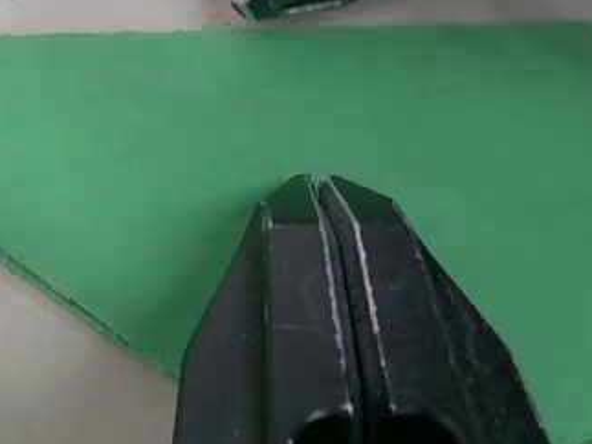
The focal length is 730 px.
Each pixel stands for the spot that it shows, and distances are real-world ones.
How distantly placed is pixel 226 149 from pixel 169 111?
0.010 metres

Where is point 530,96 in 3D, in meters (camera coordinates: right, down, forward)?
(0.042, -0.022, 0.129)

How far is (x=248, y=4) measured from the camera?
0.106m

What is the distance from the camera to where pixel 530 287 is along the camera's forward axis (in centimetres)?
10.6

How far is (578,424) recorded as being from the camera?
0.099 meters

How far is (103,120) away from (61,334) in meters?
0.031

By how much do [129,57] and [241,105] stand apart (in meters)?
0.019

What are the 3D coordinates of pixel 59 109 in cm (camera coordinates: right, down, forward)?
(-3.3, -1.6, 10.0)

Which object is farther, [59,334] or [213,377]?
[59,334]

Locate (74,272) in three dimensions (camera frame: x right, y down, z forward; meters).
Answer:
(-0.028, 0.006, 0.092)

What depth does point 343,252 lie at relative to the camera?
0.245 ft

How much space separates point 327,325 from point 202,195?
0.135ft

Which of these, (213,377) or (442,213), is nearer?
(213,377)

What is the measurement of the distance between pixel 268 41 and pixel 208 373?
69 millimetres

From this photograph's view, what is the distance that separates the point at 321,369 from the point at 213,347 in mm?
11

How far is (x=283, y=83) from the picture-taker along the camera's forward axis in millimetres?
115

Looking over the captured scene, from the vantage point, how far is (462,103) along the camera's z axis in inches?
4.87

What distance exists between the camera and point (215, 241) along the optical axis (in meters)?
0.099

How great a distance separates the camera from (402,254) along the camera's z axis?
0.074 metres

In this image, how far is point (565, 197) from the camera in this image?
11.6cm
